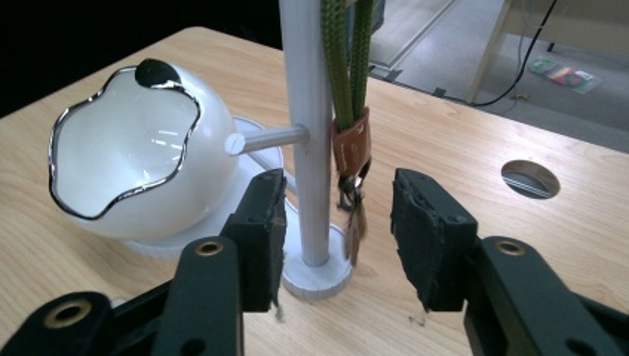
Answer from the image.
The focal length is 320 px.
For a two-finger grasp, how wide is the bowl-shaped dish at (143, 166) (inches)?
approximately 4.8 in
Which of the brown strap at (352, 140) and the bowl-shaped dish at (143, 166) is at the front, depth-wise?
the brown strap
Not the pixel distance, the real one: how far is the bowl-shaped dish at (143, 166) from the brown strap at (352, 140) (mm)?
approximately 221 mm
